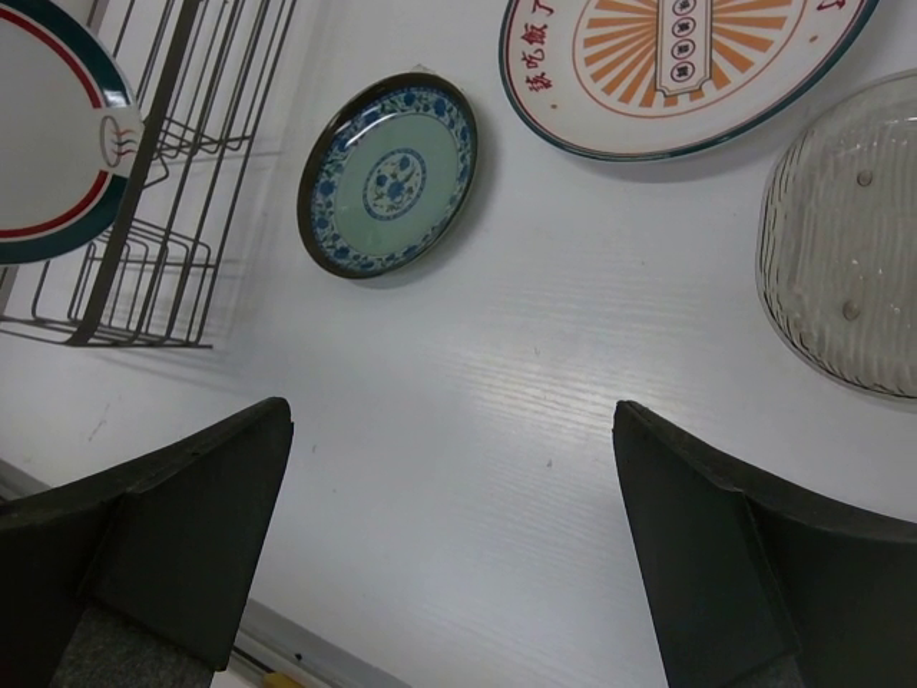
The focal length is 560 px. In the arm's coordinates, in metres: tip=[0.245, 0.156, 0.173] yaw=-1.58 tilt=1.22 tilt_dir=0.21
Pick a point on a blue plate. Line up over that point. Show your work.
Blue plate: at (390, 168)
Going straight down, the gripper lands at: (620, 456)
Gap right in the picture ~ -0.145 m
Gap up in the picture ~ 0.204 m
Picture right, in the arm's axes = (cos(yaw), sin(yaw)) = (cos(-1.58), sin(-1.58)) = (-0.009, -1.000)
Picture up, in the arm's axes = (-sin(yaw), cos(yaw)) = (1.000, -0.009)
Move = gap right * picture right + gap up * picture up = -0.145 * (-0.009, -1.000) + 0.204 * (1.000, -0.009) = (0.205, 0.143) m
New position = tip + move = (0.245, 0.156) + (0.205, 0.143) = (0.450, 0.299) m
Distance to move = sqrt(0.205**2 + 0.143**2) = 0.250 m
Lined up before moving (within 0.02 m)? 0.250 >= 0.02, so no
